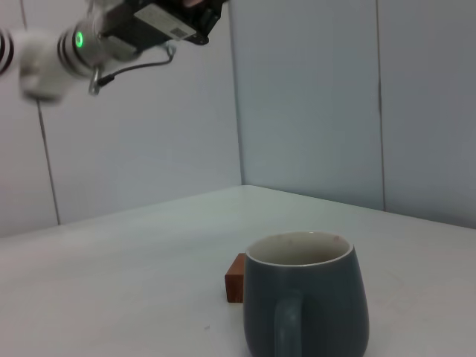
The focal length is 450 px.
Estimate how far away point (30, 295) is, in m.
0.522
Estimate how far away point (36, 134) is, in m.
0.794
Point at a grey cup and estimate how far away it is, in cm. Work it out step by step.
Pixel: (306, 298)
Opposite edges: (243, 294), (364, 294)
Span in the image = 364 - 243 = 121 px
Physical span ≈ 8.6 cm
Distance = focal length · physical span / span in the image = 450 · 8.6 / 121 = 32.0 cm
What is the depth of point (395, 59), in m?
0.695
